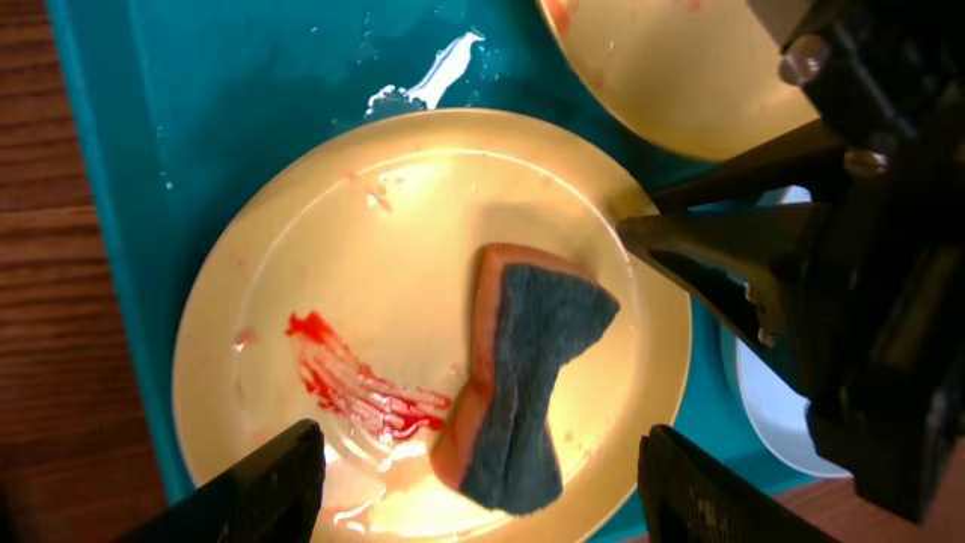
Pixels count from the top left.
Q: Lateral offset, tool tip to the mid-frame yellow plate near x=377, y=258? Give it in cm.
A: left: 3.7
